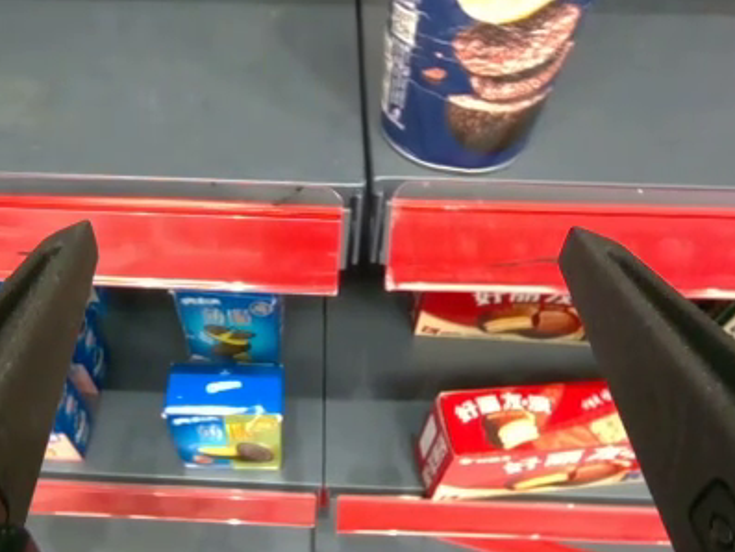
Query: Is the navy can located at x=487, y=41 nearer than 92 mm to the camera or not? Answer yes or no.
Result: No.
Query: distance camera the surface at x=108, y=132
(in millimeters)
Result: ~275 mm.
Query: The surface at x=365, y=388 — depth (millimeters)?
Result: ~766 mm.
Query: Depth to the surface at x=556, y=536, please. (in millimeters)
Result: ~719 mm.
Query: what is distance of the surface at x=308, y=119 to the camera
(in millimeters)
Result: ~293 mm.
Query: How far into the scene is the surface at x=137, y=315, counting from the camera (millimeters)?
Result: ~788 mm.
